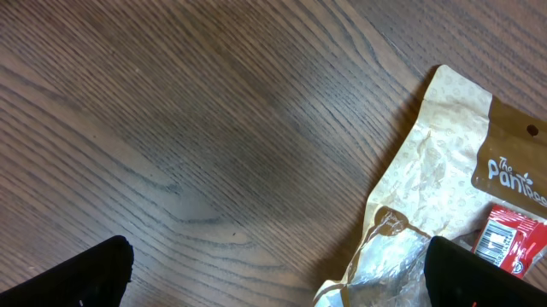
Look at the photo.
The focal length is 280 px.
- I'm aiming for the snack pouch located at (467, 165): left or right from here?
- Going by the photo, right.
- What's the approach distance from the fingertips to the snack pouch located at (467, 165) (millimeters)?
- That'd be 78 millimeters.
